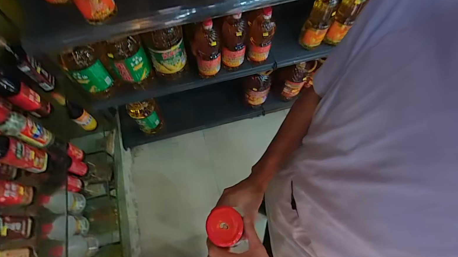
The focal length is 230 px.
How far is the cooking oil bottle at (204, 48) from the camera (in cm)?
93.1
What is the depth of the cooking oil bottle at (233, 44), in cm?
93.8
